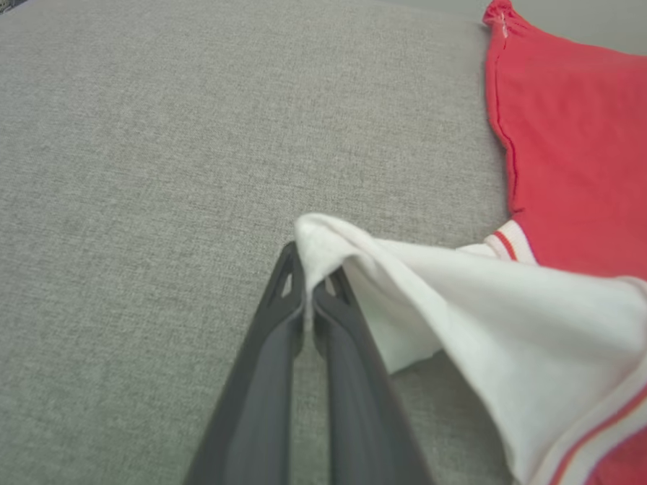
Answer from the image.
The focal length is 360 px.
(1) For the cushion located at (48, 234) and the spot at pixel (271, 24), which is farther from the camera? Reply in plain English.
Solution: The spot at pixel (271, 24).
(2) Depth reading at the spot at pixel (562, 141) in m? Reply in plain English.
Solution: It's about 0.209 meters away.
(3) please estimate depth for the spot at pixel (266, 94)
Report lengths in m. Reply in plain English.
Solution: The depth is 0.201 meters.
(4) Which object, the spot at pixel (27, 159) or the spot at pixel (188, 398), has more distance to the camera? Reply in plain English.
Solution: The spot at pixel (27, 159).
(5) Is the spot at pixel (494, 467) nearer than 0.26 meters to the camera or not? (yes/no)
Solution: yes
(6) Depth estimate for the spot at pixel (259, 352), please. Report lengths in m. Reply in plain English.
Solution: It's about 0.067 meters away.
